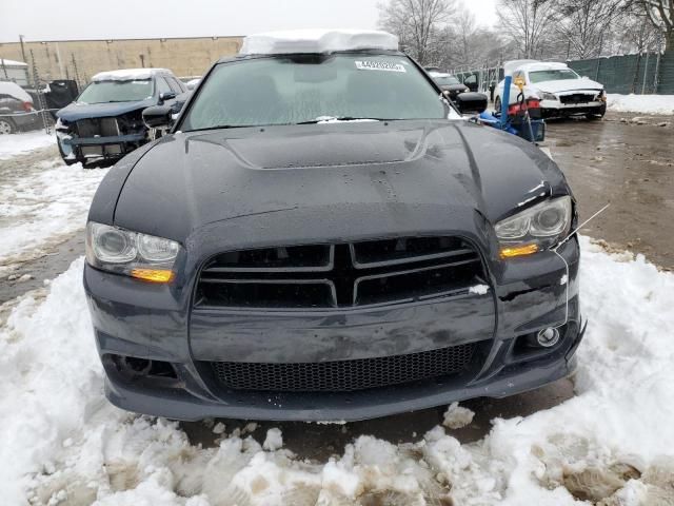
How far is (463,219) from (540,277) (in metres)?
0.36

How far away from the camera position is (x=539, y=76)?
48.3ft

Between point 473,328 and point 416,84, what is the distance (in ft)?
6.28

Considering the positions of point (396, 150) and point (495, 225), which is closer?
point (495, 225)

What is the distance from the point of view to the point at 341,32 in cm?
337

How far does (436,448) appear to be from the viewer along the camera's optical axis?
183 centimetres

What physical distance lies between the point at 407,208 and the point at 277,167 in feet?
1.86

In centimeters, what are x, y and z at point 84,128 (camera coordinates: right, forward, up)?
(-404, 794, 200)

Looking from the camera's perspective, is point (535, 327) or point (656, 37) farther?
point (656, 37)

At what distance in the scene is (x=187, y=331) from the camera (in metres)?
1.65

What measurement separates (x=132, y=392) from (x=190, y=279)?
50cm

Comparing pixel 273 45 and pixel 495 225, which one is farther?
pixel 273 45

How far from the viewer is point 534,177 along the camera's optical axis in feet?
6.25

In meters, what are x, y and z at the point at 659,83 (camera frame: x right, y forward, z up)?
(13.32, 20.44, 6.97)

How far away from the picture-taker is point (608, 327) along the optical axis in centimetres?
255

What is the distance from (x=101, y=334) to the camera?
1802mm

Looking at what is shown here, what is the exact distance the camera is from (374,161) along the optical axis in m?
1.94

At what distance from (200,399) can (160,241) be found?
56 centimetres

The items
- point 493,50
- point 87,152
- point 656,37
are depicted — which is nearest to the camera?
point 87,152

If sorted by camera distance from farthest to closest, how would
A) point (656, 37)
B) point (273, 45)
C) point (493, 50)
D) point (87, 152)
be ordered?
point (493, 50)
point (656, 37)
point (87, 152)
point (273, 45)

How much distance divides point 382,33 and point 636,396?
9.35 feet

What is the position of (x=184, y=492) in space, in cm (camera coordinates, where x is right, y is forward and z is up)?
(-52, 171, -83)

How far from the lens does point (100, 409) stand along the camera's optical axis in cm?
214
